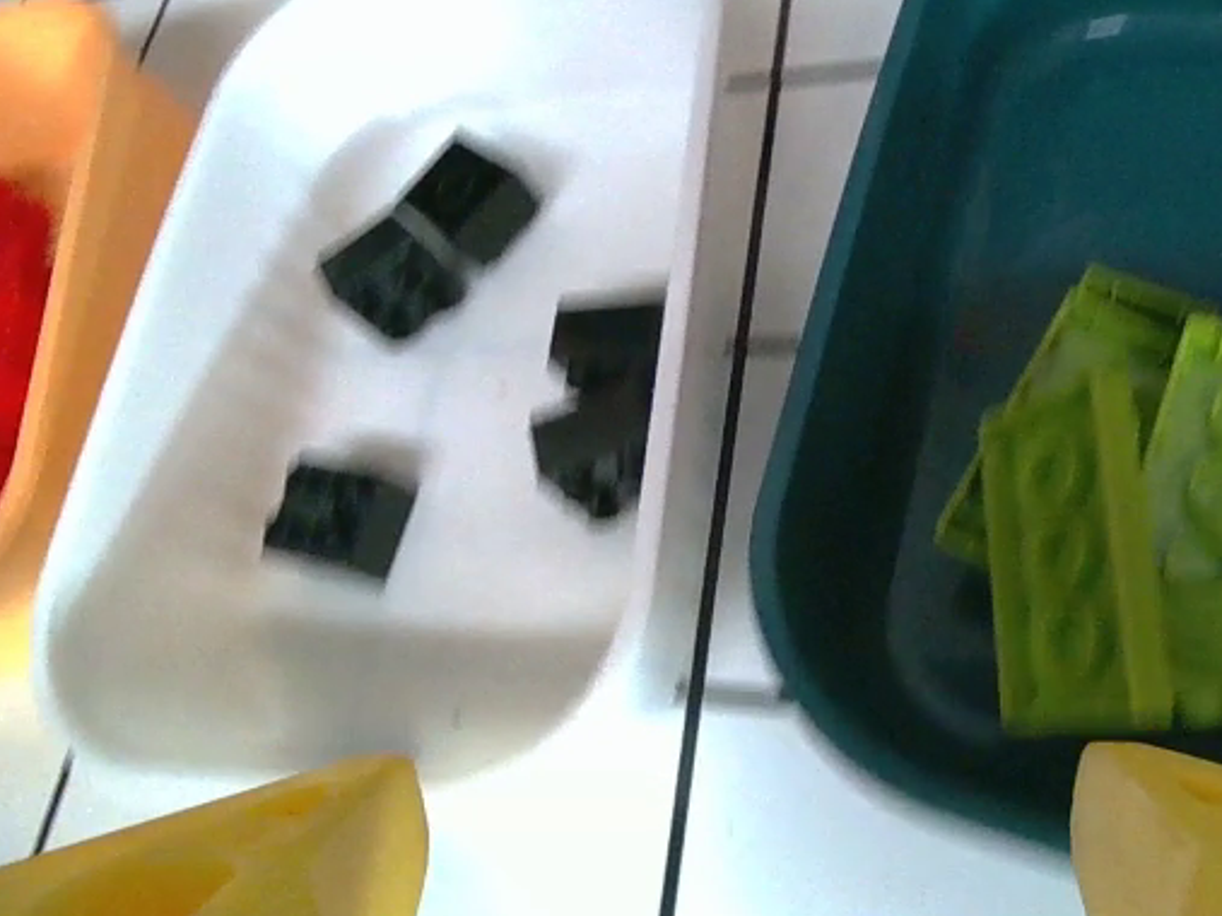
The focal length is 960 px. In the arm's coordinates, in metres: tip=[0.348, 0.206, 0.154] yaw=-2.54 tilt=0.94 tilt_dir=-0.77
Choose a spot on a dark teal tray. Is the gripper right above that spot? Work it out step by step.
Dark teal tray: at (1208, 80)
Where the gripper would land: (912, 861)
Offset right in the image ≈ 0.104 m
Offset up in the image ≈ 0.198 m
Image right, in the arm's axes = (cos(yaw), sin(yaw)) = (cos(-2.54), sin(-2.54)) = (-0.824, -0.566)
Image up, in the arm's axes = (-sin(yaw), cos(yaw)) = (0.566, -0.824)
Move = offset right × image right + offset up × image up = 0.104 × (-0.824, -0.566) + 0.198 × (0.566, -0.824) = (0.026, -0.222) m
New position = tip + move = (0.348, 0.206) + (0.026, -0.222) = (0.374, -0.016) m
Length of the move = √(0.026² + (-0.222)²) = 0.224 m
Lined up (within 0.02 m)? 0.224 ≥ 0.02, so no
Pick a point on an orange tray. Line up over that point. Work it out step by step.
Orange tray: at (56, 109)
Where the gripper would land: (912, 861)
Offset right in the image ≈ -0.304 m
Offset up in the image ≈ 0.282 m
Image right, in the arm's axes = (cos(yaw), sin(yaw)) = (cos(-2.54), sin(-2.54)) = (-0.824, -0.566)
Image up, in the arm's axes = (-sin(yaw), cos(yaw)) = (0.566, -0.824)
Move = offset right × image right + offset up × image up = -0.304 × (-0.824, -0.566) + 0.282 × (0.566, -0.824) = (0.410, -0.060) m
New position = tip + move = (0.348, 0.206) + (0.410, -0.060) = (0.758, 0.146) m
Length of the move = √(0.410² + (-0.060)²) = 0.414 m
Lined up before moving (within 0.02 m)? 0.414 ≥ 0.02, so no
